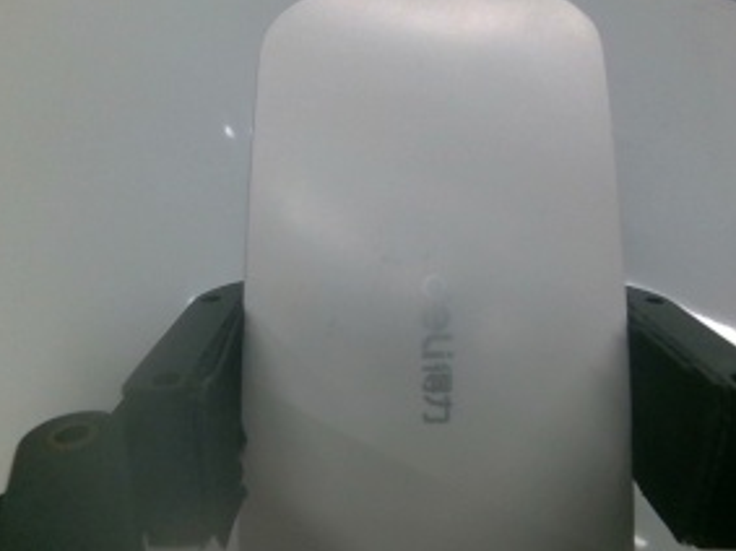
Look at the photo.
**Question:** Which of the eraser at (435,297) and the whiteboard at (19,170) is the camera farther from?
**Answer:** whiteboard

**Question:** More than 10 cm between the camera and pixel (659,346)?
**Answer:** no

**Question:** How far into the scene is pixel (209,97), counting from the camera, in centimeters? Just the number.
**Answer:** 19.9

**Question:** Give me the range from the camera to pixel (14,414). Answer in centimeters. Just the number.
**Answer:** 18.3

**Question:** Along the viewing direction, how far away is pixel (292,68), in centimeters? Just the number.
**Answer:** 9.5

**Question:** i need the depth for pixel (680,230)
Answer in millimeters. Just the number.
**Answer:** 156

